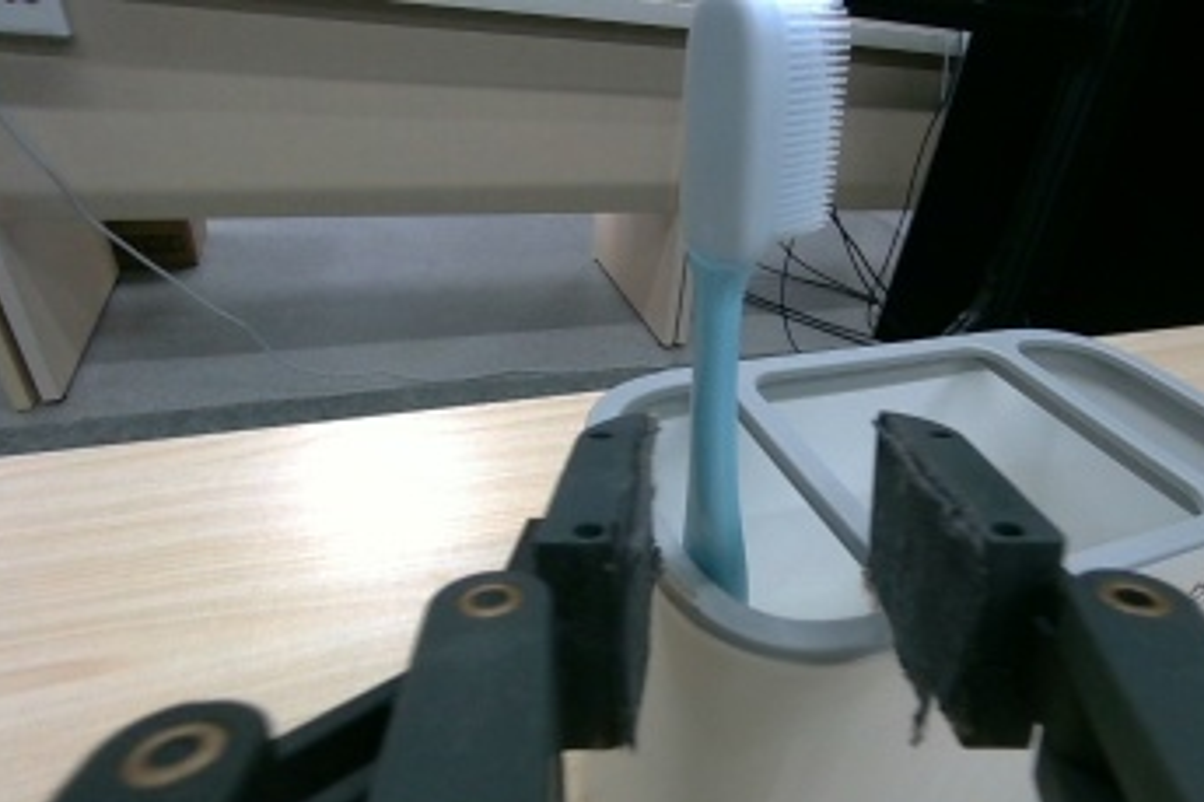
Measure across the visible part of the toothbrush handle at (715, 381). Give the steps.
True size ≈ 4.4 cm
Opposite edges: (715, 264), (715, 583)
Apparent size = 583 - 264 = 319 px
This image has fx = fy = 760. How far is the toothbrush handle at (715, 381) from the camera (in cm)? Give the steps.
Distance from the camera = focal length × true size / apparent size = 760 × 4.4 / 319 = 10.5 cm
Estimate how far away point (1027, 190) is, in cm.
132.4
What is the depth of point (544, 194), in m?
1.50
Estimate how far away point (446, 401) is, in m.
1.52
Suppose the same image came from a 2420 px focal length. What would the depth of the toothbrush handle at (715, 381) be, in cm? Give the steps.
Distance from the camera = focal length × true size / apparent size = 2420 × 4.4 / 319 = 33.4 cm
